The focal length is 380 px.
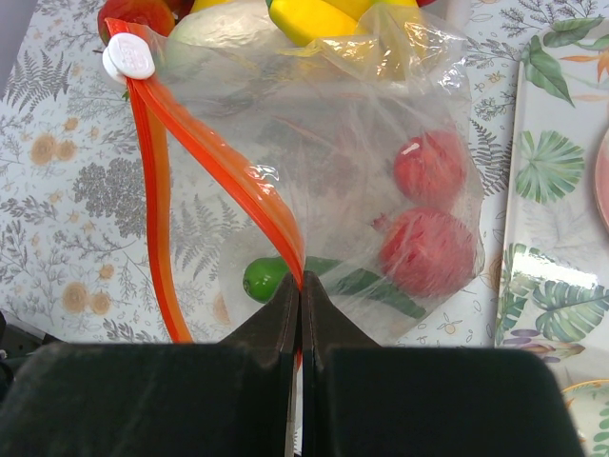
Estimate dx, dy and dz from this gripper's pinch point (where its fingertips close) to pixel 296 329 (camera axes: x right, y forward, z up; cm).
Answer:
(-0.1, -5.4, -0.6)

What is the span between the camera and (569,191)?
1.121 feet

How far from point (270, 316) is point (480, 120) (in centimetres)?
36.2

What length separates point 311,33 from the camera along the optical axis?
0.253 metres

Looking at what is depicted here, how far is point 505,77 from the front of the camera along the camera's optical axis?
1.240 ft

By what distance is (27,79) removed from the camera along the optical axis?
0.554 metres

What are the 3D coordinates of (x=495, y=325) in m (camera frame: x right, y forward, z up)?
(0.177, 0.345, -0.086)

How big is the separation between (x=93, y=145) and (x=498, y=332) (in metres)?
0.534

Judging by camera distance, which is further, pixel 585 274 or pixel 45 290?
pixel 45 290

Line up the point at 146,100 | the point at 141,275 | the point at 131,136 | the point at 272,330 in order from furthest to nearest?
1. the point at 131,136
2. the point at 141,275
3. the point at 146,100
4. the point at 272,330

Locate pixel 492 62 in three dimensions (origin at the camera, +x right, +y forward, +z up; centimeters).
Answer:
(19.4, 38.3, 17.6)

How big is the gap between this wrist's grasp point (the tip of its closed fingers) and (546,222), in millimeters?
298

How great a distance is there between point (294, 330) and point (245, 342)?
0.015 metres

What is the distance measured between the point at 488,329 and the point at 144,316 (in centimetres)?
37.6

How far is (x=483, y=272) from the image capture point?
0.356 meters

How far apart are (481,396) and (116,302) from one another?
495 millimetres

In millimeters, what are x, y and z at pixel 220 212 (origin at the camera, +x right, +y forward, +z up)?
(-99, 437, 23)

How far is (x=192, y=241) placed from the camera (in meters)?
0.441

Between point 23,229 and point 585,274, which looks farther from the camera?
point 23,229

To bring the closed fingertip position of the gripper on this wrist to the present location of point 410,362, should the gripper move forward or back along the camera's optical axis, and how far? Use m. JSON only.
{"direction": "back", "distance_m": 0.116}

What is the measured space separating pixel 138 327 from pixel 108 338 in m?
0.045

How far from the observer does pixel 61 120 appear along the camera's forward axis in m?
0.524

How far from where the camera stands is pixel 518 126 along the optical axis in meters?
0.362

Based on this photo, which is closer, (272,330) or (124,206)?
(272,330)

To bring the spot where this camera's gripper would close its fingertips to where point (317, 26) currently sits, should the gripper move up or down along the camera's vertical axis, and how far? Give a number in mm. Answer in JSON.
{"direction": "up", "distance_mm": 159}

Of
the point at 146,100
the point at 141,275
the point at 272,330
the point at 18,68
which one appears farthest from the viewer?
the point at 18,68

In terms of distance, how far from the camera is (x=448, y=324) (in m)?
0.357
